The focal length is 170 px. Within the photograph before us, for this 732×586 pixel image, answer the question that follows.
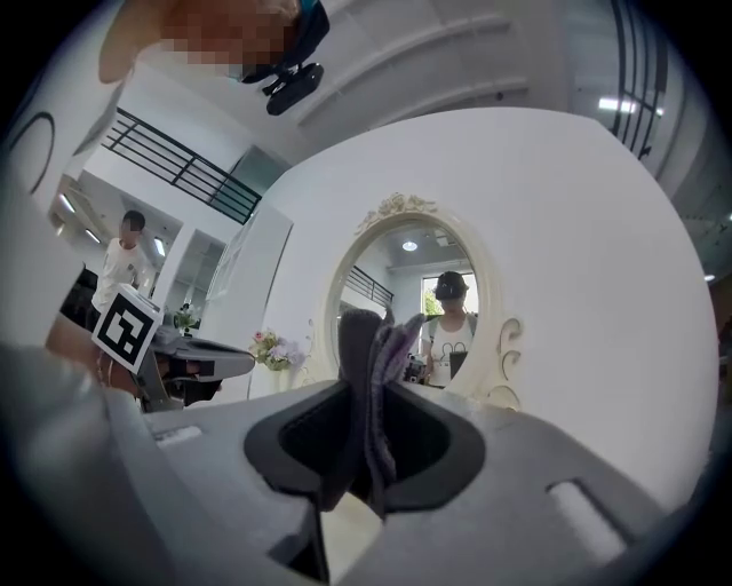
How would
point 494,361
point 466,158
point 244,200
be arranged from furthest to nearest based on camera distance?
point 244,200 → point 466,158 → point 494,361

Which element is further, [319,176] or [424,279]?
[319,176]

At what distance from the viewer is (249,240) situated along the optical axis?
3.022ft

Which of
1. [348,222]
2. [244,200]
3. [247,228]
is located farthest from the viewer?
[244,200]

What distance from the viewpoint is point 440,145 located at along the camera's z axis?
1.896 ft

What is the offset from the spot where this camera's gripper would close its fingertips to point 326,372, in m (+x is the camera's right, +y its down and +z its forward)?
(-0.117, 0.185, 0.383)

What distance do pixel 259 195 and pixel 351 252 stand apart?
3716 mm

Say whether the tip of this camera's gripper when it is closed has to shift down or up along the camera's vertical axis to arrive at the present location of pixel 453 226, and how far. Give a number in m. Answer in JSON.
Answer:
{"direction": "up", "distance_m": 0.235}

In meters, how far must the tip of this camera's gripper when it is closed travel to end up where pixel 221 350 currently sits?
0.208

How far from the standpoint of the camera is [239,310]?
2.793 feet

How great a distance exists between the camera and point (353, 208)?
0.755 meters

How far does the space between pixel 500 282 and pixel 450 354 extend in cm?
19.6

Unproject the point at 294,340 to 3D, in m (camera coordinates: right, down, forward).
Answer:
(-0.314, 0.201, 0.697)

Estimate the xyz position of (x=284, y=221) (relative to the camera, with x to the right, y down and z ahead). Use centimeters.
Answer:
(-60.3, -52.4, 112.6)

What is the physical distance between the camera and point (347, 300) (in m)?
0.615

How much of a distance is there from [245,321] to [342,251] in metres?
0.729

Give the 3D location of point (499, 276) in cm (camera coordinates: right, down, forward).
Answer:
(28.4, -3.8, 31.9)

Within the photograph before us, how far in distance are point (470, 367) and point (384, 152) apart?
106.9cm

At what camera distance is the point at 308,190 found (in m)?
1.285

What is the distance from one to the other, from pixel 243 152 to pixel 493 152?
16.173 ft

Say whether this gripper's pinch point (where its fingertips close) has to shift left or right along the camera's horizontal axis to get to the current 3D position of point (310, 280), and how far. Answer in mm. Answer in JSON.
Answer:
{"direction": "left", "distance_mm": 253}

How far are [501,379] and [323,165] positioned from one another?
1.883 m

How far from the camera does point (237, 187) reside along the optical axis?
2.699 metres

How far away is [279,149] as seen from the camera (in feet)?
10.354

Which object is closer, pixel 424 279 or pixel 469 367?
pixel 469 367

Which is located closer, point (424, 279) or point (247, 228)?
point (424, 279)

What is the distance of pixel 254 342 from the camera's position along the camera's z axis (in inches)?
23.38
